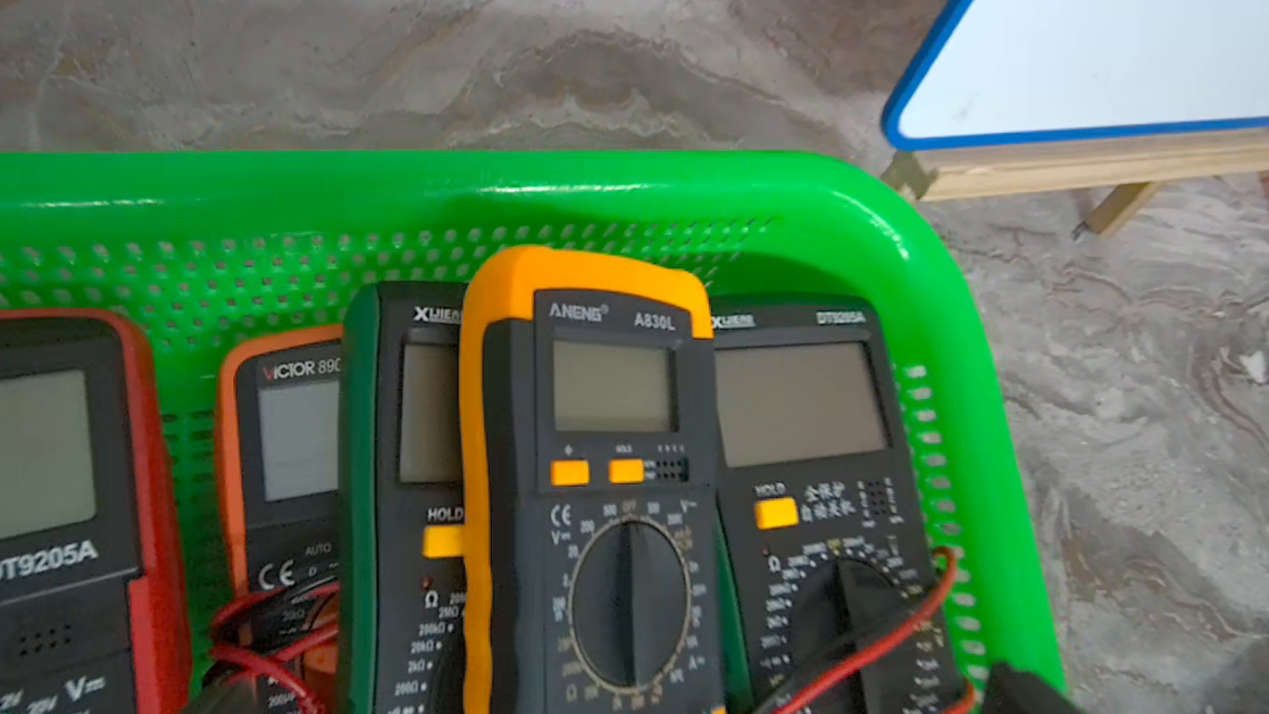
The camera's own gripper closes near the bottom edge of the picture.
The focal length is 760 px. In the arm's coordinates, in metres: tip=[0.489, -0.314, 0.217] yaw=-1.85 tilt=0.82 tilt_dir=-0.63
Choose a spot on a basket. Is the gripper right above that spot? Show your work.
Basket: at (255, 204)
Spot straight below the gripper: (488, 626)
Offset right in the picture ≈ -0.060 m
Offset up in the picture ≈ 0.092 m
Picture right, in the arm's axes = (cos(yaw), sin(yaw)) = (cos(-1.85), sin(-1.85)) = (-0.276, -0.961)
Picture up, in the arm's axes = (-sin(yaw), cos(yaw)) = (0.961, -0.276)
Move = offset right * picture right + offset up * picture up = -0.060 * (-0.276, -0.961) + 0.092 * (0.961, -0.276) = (0.105, 0.032) m
New position = tip + move = (0.489, -0.314) + (0.105, 0.032) = (0.594, -0.282) m
Length of the move = sqrt(0.105^2 + 0.032^2) = 0.110 m
Lined up (within 0.02 m)? 0.110 >= 0.02, so no
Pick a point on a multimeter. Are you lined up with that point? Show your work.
Multimeter: at (591, 581)
Spot straight below the gripper: (488, 626)
Offset right in the picture ≈ 0.023 m
Offset up in the picture ≈ 0.009 m
Picture right, in the arm's axes = (cos(yaw), sin(yaw)) = (cos(-1.85), sin(-1.85)) = (-0.276, -0.961)
Picture up, in the arm's axes = (-sin(yaw), cos(yaw)) = (0.961, -0.276)
Move = offset right * picture right + offset up * picture up = 0.023 * (-0.276, -0.961) + 0.009 * (0.961, -0.276) = (0.002, -0.025) m
New position = tip + move = (0.489, -0.314) + (0.002, -0.025) = (0.491, -0.339) m
Length of the move = sqrt(0.002^2 + (-0.025)^2) = 0.025 m
Lined up (within 0.02 m)? 0.025 >= 0.02, so no
